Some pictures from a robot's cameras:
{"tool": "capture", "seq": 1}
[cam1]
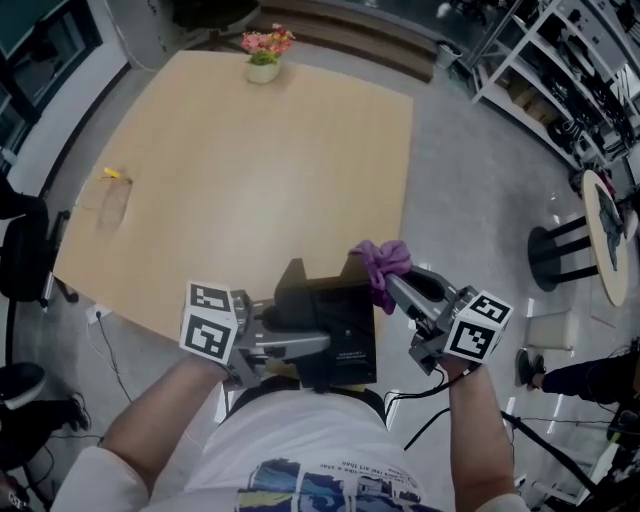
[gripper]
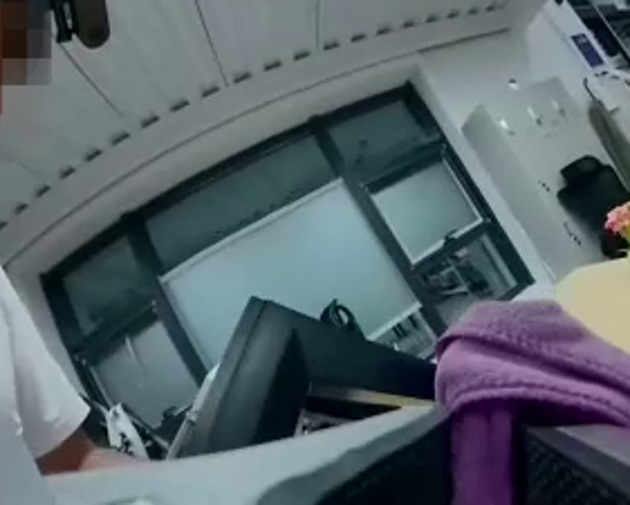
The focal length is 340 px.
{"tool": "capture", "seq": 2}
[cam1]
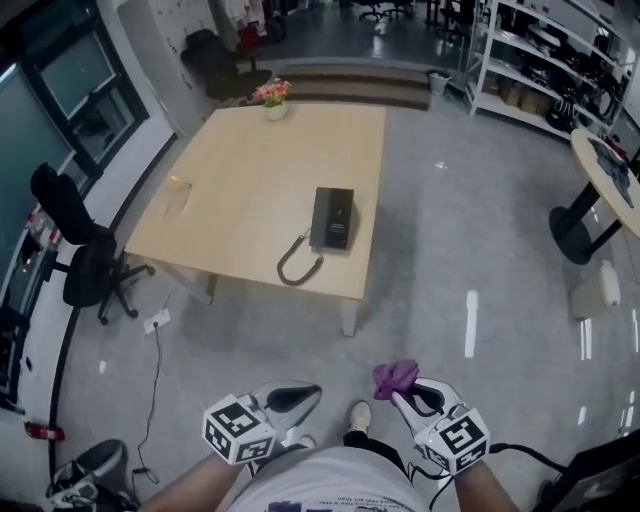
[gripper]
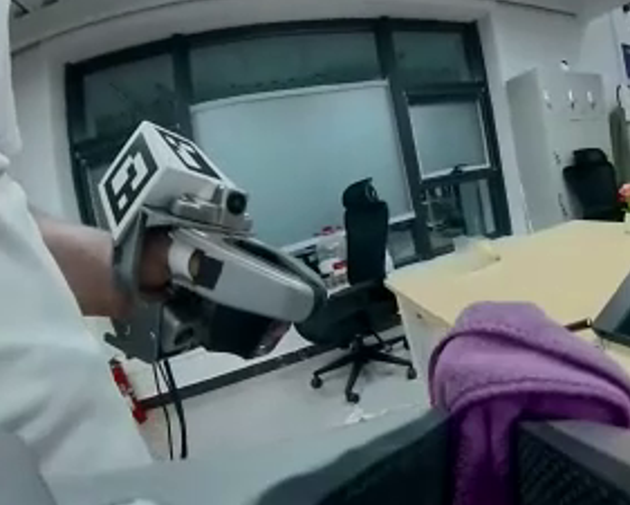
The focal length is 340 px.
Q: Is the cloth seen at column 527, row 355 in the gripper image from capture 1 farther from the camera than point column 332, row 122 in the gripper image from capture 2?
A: no
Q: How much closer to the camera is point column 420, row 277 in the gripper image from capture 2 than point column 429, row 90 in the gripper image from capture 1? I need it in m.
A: 1.5 m
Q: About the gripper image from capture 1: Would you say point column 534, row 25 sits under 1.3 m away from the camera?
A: no
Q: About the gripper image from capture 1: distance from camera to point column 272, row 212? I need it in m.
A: 2.8 m
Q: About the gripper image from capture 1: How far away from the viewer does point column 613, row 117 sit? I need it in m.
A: 2.1 m
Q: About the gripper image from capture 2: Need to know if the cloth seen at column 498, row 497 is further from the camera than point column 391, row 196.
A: no
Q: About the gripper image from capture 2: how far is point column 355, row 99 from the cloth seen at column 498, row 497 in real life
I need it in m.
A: 3.0 m
